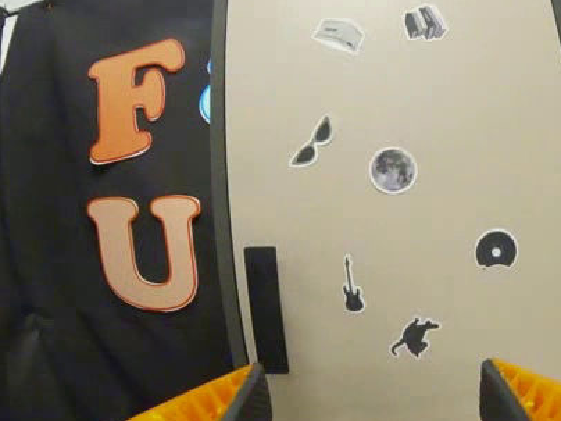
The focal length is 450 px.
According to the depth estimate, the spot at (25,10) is 108.5 cm from the camera.
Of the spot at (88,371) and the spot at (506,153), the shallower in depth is the spot at (506,153).
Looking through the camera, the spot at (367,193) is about 41.7 cm away.
